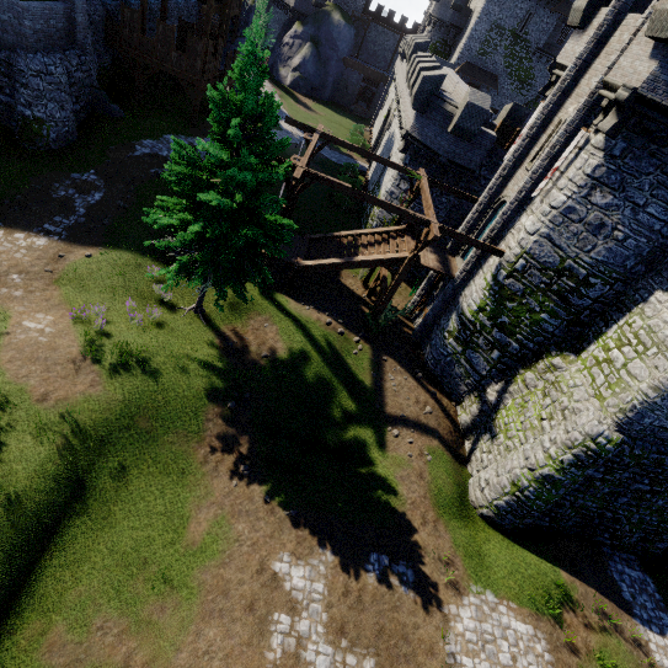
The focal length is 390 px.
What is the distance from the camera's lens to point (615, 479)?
14.9m

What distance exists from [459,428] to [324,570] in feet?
32.3

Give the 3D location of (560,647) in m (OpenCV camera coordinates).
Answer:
(7.31, 10.15, 13.49)

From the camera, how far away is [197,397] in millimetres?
14792

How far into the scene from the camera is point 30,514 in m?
10.5

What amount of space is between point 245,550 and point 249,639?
7.22 ft

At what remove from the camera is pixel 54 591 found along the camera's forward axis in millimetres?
10179

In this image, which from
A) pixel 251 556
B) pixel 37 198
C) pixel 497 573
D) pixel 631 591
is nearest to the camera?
pixel 251 556

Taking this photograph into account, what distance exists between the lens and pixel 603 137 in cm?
1390

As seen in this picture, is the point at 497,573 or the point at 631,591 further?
the point at 631,591

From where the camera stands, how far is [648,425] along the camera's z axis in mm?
13608

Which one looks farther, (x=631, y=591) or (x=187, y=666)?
(x=631, y=591)

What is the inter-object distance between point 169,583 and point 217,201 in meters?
11.2

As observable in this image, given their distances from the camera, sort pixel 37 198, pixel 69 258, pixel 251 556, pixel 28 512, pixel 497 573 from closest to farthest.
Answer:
pixel 28 512, pixel 251 556, pixel 497 573, pixel 69 258, pixel 37 198

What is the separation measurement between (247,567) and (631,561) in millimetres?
15313

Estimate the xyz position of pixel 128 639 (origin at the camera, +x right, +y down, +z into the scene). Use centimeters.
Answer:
(-531, 783, 1019)

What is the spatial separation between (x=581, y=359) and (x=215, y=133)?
1613 cm

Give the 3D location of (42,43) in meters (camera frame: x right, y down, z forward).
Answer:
(-14.73, -14.69, 18.74)

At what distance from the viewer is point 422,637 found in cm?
1241

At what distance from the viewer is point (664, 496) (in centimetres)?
1511

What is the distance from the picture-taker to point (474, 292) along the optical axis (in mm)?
18922

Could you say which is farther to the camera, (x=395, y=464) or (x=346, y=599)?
(x=395, y=464)

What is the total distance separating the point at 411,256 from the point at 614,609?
15113 millimetres
